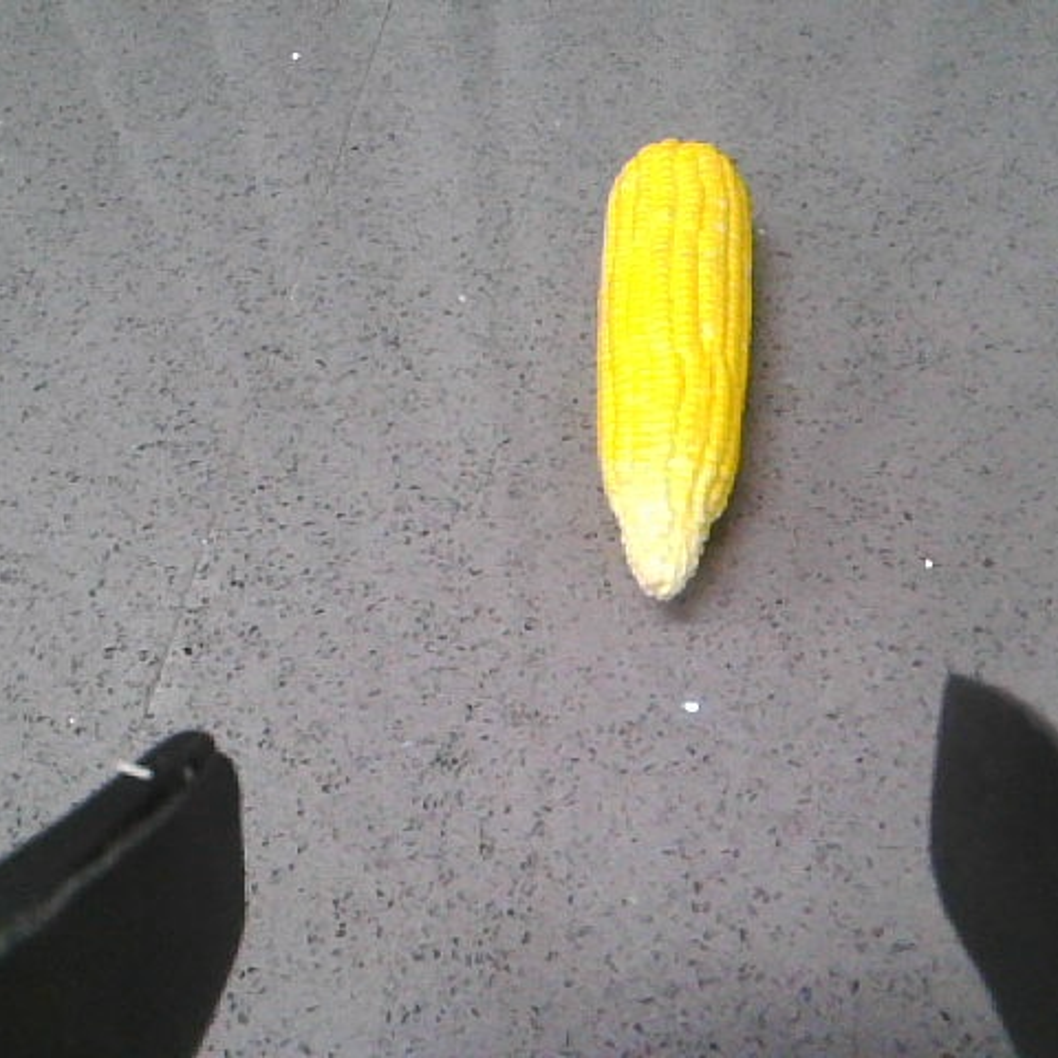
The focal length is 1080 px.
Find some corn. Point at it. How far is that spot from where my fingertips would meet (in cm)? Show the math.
Where the fingertips would meet: pixel (600, 801), depth: about 11.7 cm
Corn: pixel (675, 285), depth: about 33.7 cm
Forward = object depth - fingertip depth = 33.7 - 11.7 = 22.0 cm
Right of the fingertips: about 2.9 cm
Down from the fingertips: about -10.0 cm
Distance = sqrt(forward^2 + right^2 + down^2) = sqrt(22.0^2 + 2.9^2 + (-10.0)^2) = 24.3 cm
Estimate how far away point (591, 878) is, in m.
0.267
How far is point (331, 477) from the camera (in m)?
0.349
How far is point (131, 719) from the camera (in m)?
0.297
